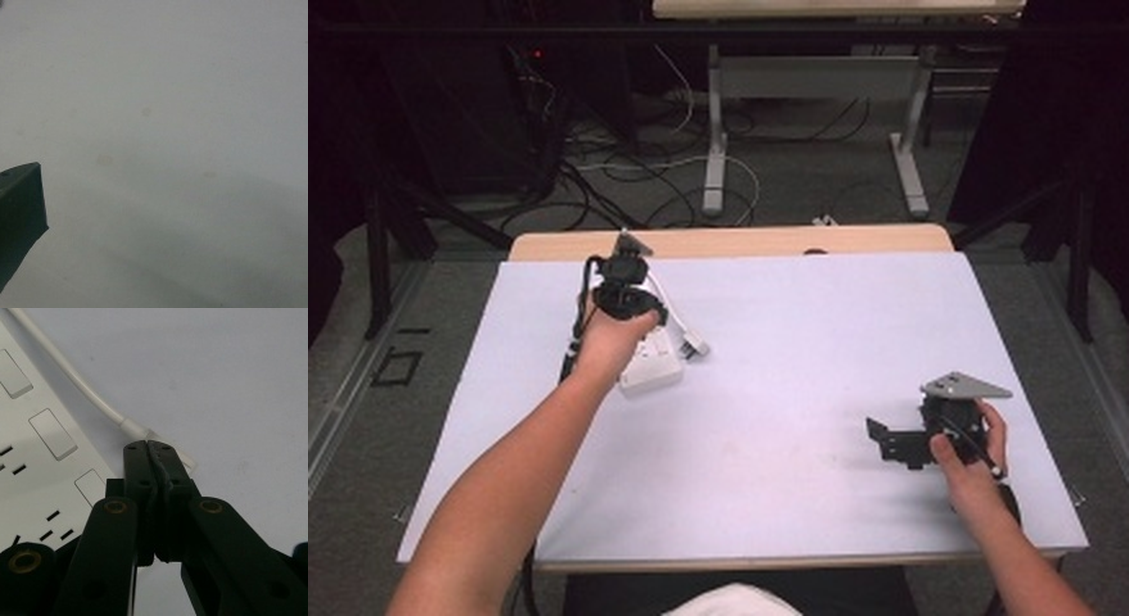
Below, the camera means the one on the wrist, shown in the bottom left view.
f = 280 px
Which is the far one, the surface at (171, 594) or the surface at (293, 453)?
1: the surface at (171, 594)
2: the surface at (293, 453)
2
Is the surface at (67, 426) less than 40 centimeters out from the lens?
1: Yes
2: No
1
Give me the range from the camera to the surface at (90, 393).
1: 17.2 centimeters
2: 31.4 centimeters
1
